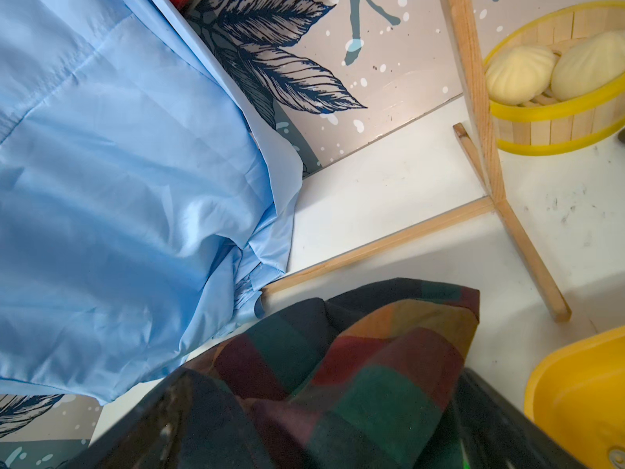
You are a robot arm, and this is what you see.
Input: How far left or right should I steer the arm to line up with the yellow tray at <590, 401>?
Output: Right 214 mm.
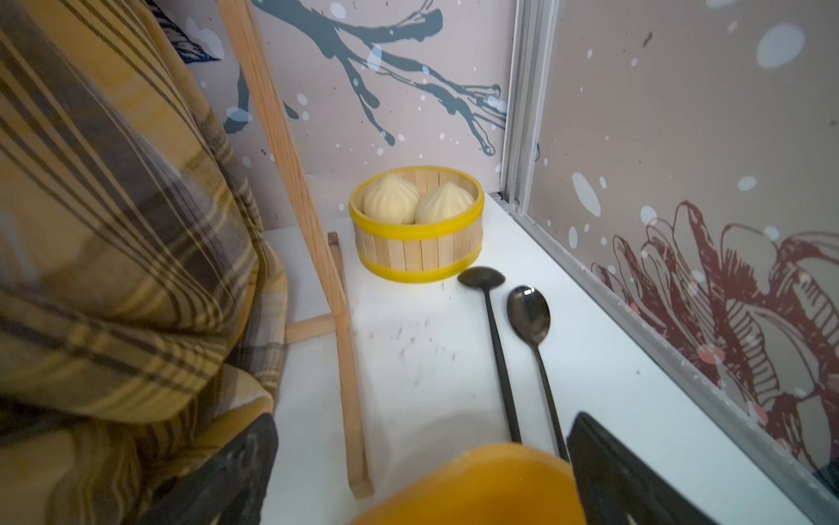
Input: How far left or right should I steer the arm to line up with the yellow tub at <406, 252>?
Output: Left 17 mm.
